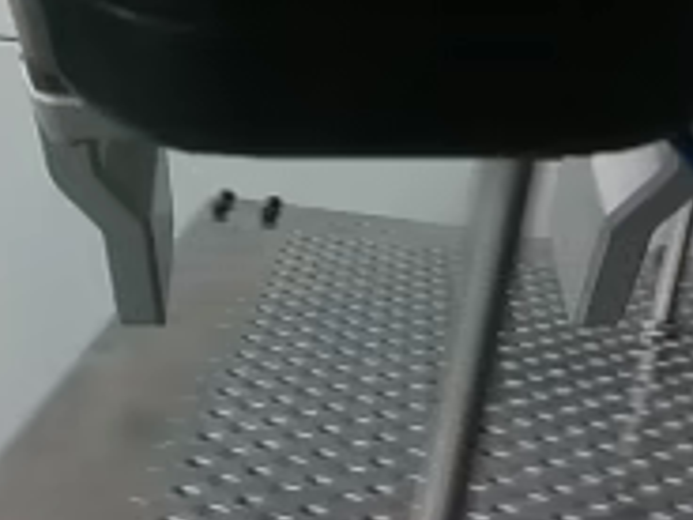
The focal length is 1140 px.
Question: i need the depth for the thin upright post seen at x=453, y=435
Answer: Around 24.1 centimeters.

Question: Camera distance of the point at x=107, y=367?
Answer: Around 43.7 centimeters.

Question: How far away does the point at x=5, y=32 sit from the point where this was shot?
Answer: Around 116.0 centimeters.

Question: depth check: the point at x=273, y=352 vs the point at x=329, y=175, which is farther
Answer: The point at x=329, y=175.

Question: From where this photo was taken, how far away is the point at x=627, y=333?
Answer: Around 55.8 centimeters.

Question: Distance from the point at x=5, y=32 to the thin upright post seen at x=453, y=435?
Answer: Around 102.8 centimeters.

